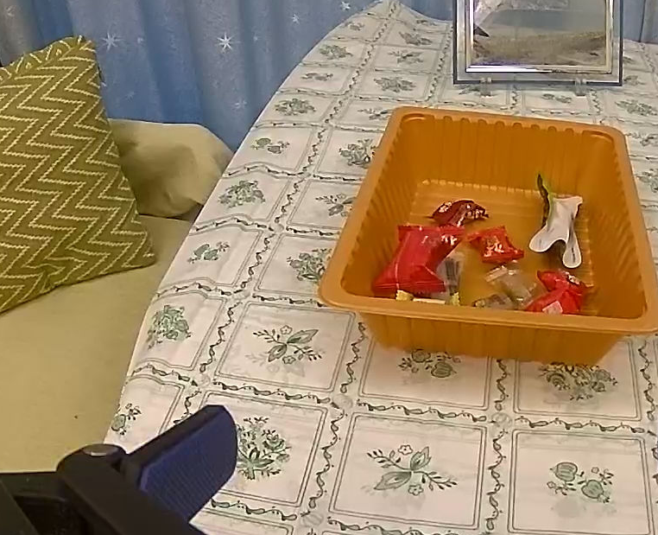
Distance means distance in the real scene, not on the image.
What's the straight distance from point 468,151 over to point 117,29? Approximately 900 mm.
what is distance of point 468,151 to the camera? Approximately 580 mm.
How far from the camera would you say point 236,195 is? Approximately 607 mm.
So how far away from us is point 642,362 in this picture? Approximately 409 mm.
